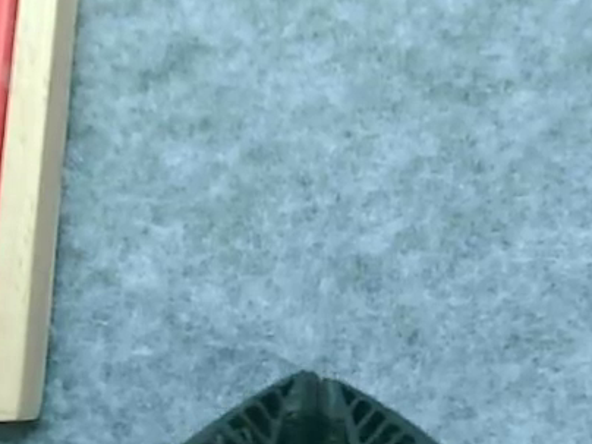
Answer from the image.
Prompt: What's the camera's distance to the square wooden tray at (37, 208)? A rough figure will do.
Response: From where the picture was taken, the square wooden tray at (37, 208) is about 6 inches away.

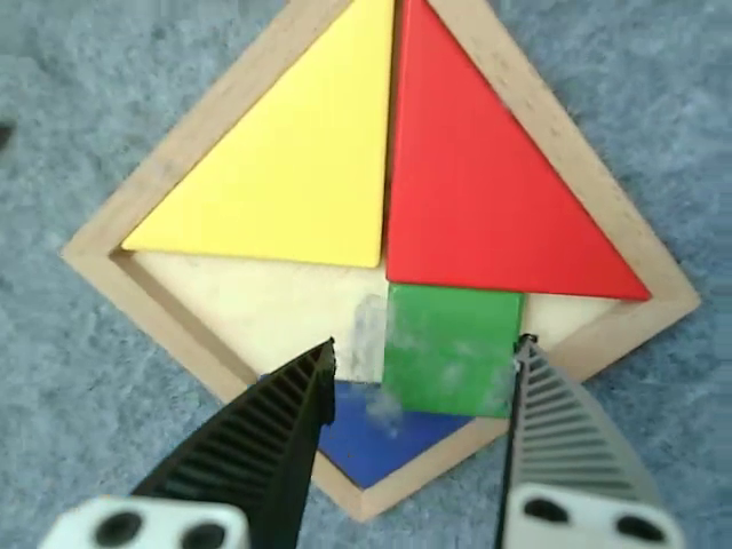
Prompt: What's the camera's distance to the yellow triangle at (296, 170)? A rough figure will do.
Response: From where the picture was taken, the yellow triangle at (296, 170) is about 5 inches away.

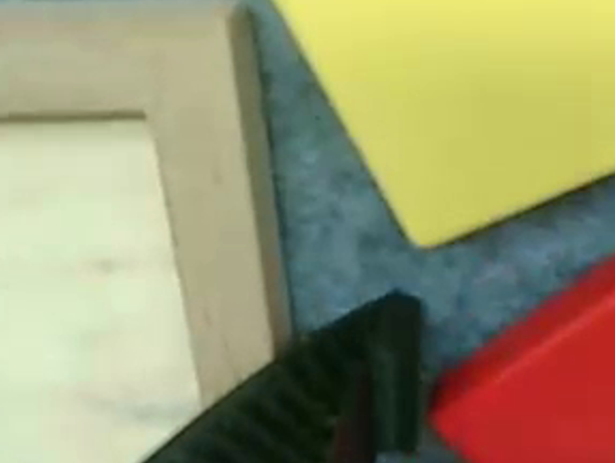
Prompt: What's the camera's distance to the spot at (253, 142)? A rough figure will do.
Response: From where the picture was taken, the spot at (253, 142) is about 4 inches away.

